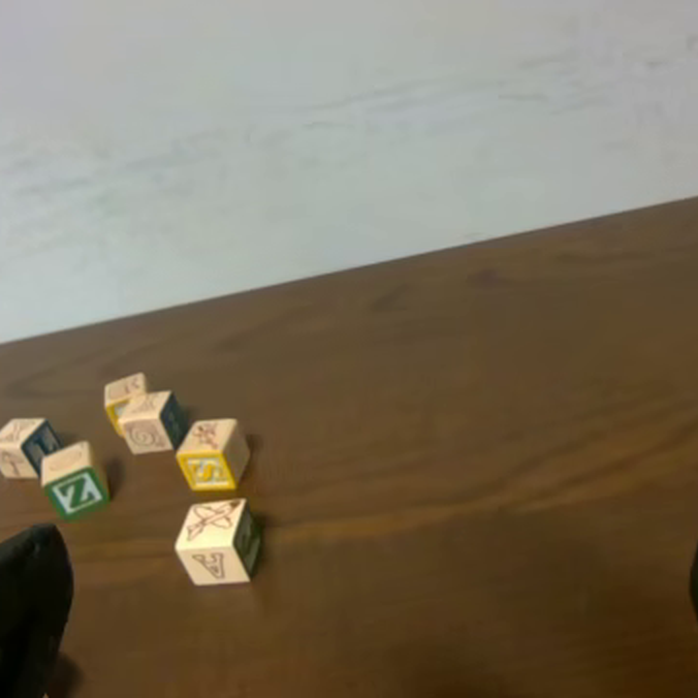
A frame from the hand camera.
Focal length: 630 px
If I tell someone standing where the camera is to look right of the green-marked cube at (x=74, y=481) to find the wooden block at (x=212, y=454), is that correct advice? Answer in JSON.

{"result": "yes"}

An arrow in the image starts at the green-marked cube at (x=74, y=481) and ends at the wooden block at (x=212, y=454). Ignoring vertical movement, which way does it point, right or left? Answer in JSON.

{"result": "right"}

